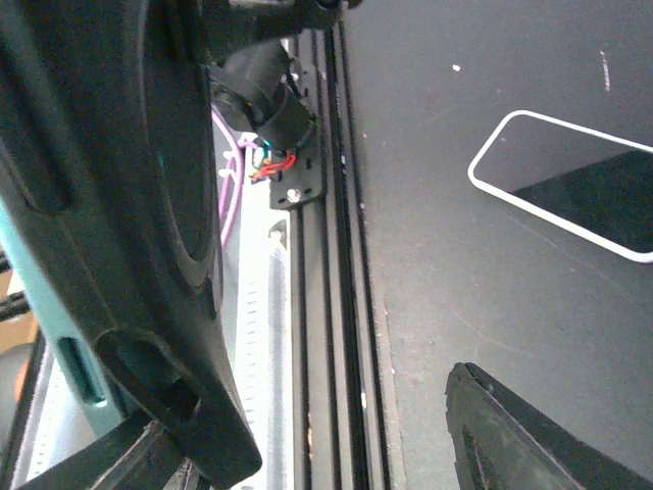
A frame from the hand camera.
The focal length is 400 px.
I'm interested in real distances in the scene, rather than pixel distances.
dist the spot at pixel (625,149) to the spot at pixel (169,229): 353 millimeters
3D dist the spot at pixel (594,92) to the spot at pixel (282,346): 357 millimeters
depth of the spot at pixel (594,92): 326 millimeters
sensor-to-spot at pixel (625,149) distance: 298 millimeters
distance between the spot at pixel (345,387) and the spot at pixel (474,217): 185 millimeters
